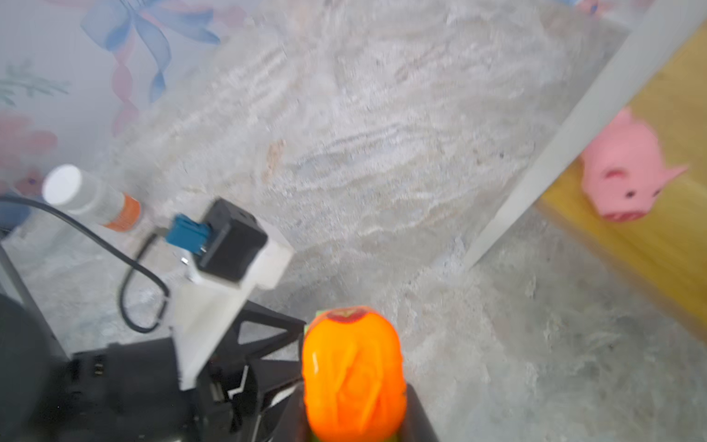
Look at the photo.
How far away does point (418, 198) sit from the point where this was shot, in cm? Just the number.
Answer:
35.3
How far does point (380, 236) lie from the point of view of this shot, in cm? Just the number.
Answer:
34.4
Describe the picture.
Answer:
A black gripper holds an orange object above a grey marbled surface, with a pink toy pig on wood and a white bottle with an orange label nearby.
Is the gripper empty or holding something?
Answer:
The gripper is holding something.
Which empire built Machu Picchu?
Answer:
The Inca Empire
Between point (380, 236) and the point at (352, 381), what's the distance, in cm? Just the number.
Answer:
27.0
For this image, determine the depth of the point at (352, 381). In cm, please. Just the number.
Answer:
7.6
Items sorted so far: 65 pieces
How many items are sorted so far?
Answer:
65 pieces
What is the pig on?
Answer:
The pink pig is on a yellowish-brown wooden surface.
